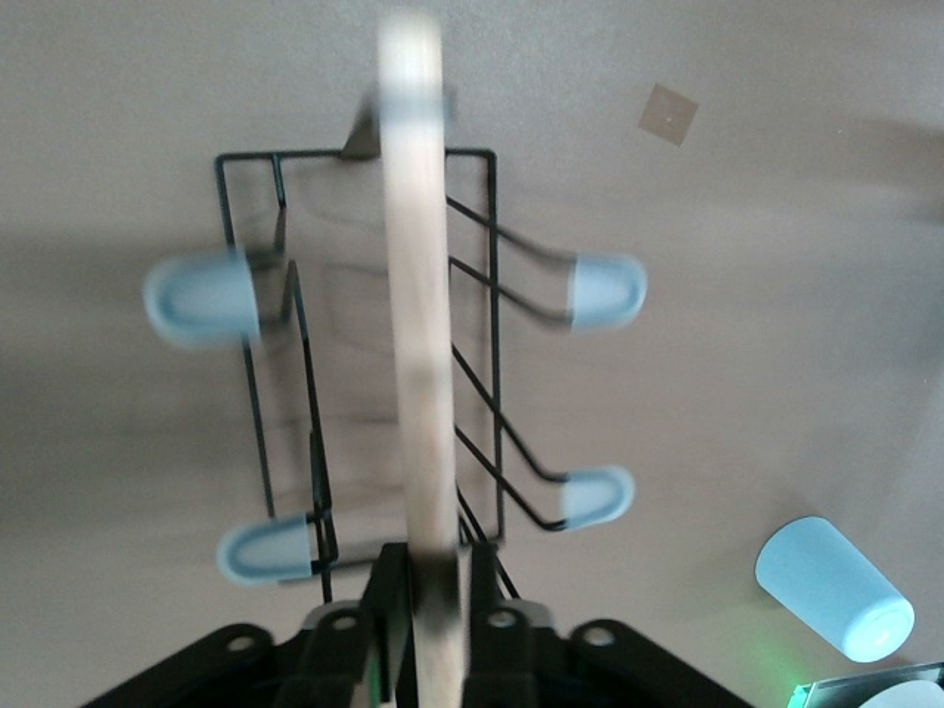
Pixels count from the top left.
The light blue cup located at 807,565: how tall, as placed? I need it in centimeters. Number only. 8.2
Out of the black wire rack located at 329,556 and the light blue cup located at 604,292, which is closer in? light blue cup
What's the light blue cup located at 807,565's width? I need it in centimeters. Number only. 6.2
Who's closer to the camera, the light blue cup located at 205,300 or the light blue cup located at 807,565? light blue cup located at 205,300
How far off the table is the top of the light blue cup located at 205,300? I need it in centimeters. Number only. 14.9
